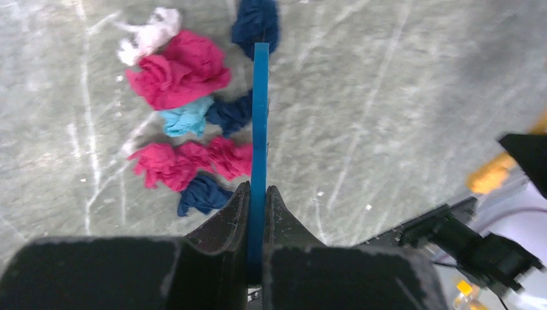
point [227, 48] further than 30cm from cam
no
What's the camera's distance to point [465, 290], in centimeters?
around 75.8cm
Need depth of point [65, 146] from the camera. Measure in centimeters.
around 22.3cm
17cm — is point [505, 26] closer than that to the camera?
no
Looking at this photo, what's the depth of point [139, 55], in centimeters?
around 21.8cm
